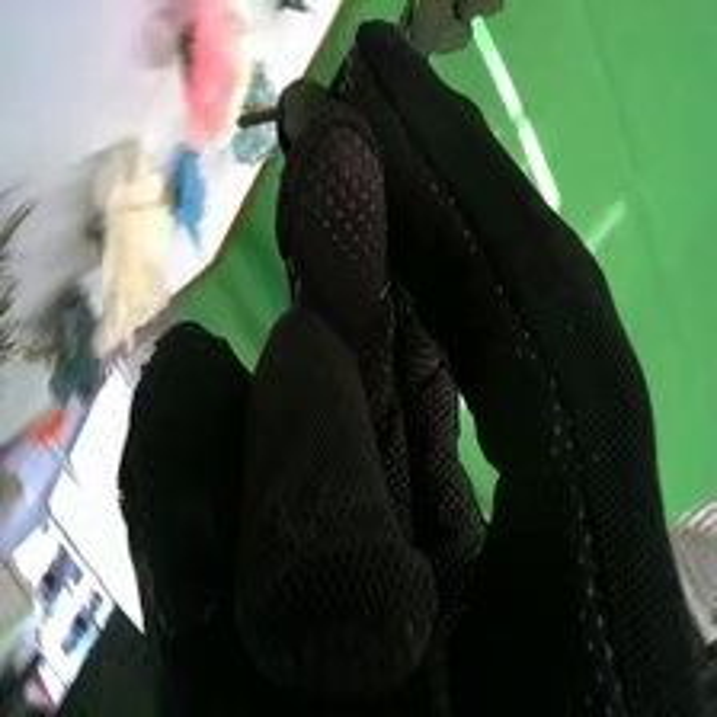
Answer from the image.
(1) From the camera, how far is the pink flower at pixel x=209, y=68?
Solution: Approximately 203 mm
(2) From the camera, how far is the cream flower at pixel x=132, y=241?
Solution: Approximately 224 mm
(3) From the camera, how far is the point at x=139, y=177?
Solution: Approximately 222 mm
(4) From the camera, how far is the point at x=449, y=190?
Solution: Approximately 68 mm
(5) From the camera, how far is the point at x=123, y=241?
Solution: Approximately 221 mm
